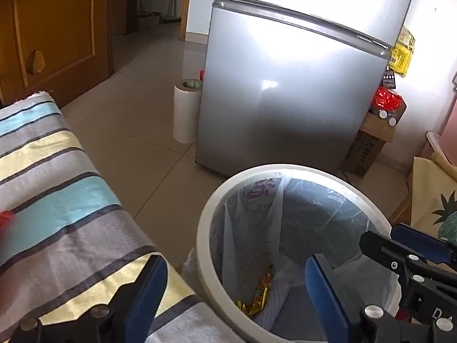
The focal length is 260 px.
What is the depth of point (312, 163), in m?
0.786
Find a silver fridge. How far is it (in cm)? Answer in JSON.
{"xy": [293, 77], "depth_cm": 62.2}
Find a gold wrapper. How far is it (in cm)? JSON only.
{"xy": [260, 291], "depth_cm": 40.0}
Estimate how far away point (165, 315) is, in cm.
15.1
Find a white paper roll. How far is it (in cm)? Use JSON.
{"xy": [185, 110], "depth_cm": 97.0}
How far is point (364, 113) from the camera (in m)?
0.621
